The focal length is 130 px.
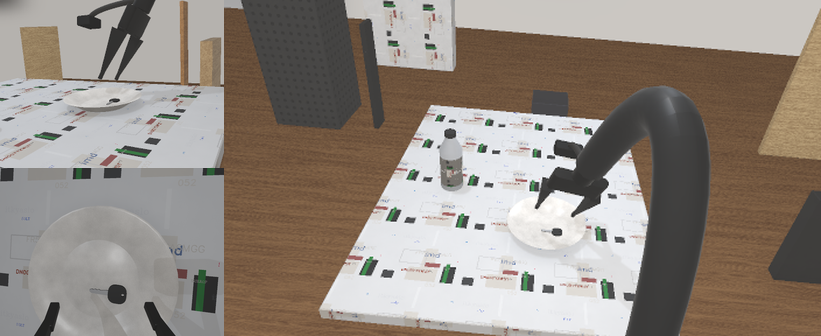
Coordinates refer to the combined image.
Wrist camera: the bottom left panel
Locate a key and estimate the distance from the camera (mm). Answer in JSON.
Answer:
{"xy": [113, 293], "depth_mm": 187}

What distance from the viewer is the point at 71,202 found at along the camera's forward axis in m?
0.197

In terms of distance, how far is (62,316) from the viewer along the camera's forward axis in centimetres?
18.8

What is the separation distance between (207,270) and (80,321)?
183 mm

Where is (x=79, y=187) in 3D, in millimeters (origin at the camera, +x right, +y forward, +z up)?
(-49, 196, 96)

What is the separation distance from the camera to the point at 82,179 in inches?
7.69

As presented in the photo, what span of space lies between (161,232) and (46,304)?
190 millimetres

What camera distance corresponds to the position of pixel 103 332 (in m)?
0.185

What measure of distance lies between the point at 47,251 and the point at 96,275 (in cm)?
7.8

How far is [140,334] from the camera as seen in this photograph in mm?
174

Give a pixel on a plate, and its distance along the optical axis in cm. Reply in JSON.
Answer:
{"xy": [101, 264], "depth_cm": 19.1}

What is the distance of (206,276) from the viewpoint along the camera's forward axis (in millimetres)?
186

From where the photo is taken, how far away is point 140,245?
0.589ft

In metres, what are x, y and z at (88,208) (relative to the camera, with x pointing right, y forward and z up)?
(-0.031, 0.172, 0.057)

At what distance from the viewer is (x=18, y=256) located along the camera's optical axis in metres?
0.204

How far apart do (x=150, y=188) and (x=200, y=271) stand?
126mm
